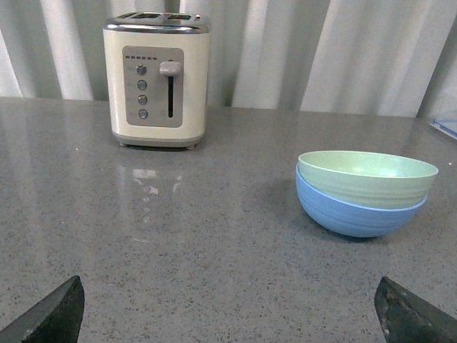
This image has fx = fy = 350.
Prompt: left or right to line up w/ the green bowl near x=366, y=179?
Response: Right.

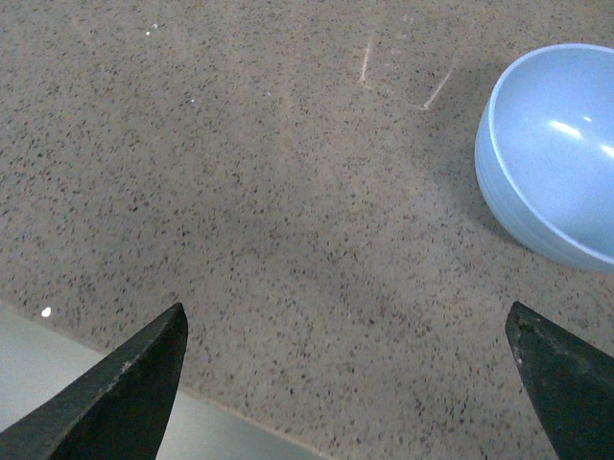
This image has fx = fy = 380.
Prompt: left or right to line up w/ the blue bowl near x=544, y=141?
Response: Right.

